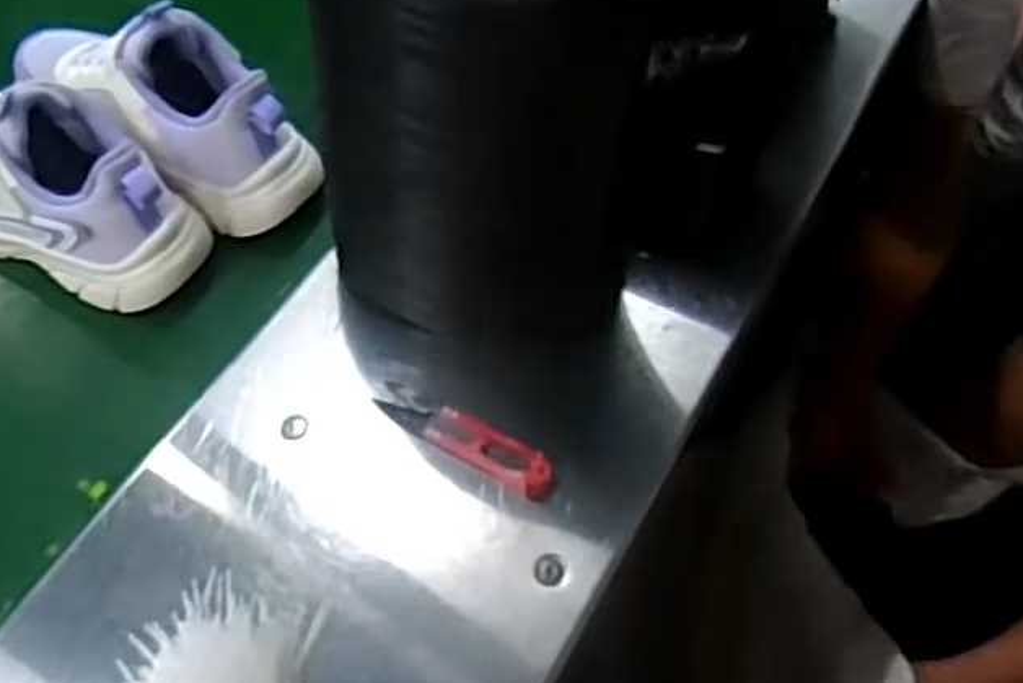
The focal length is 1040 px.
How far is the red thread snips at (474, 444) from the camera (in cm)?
53.5
